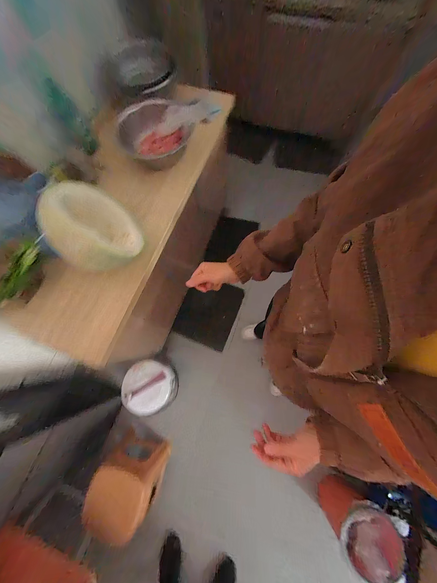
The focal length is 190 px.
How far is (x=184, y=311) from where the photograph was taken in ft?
4.157

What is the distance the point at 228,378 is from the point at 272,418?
0.354m

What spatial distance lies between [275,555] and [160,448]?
102.1 cm

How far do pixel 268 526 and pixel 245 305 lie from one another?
1425 millimetres

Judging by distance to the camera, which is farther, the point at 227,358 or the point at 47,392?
the point at 227,358

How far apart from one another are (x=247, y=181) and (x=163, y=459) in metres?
1.444

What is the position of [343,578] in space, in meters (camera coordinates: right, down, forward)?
(0.671, 1.536, 1.031)

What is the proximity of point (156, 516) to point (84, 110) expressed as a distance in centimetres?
200.9

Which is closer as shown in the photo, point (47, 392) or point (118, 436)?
point (47, 392)

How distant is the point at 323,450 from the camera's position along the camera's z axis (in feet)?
0.937

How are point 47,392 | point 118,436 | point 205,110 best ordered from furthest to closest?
point 118,436 → point 47,392 → point 205,110

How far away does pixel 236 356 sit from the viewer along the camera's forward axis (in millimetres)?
1285

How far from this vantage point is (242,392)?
4.074 feet

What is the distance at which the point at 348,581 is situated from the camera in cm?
102.0

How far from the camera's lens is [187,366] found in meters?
1.236

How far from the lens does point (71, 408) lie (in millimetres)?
895

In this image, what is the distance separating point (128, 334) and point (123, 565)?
1.055 metres

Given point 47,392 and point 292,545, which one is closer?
point 47,392

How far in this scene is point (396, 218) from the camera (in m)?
0.139

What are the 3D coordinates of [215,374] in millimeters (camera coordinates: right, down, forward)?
(-17, 545, 1258)

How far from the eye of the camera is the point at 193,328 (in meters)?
1.279

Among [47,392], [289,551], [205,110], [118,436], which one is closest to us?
[205,110]

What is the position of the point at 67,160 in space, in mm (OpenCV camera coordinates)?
(-626, -542, 797)
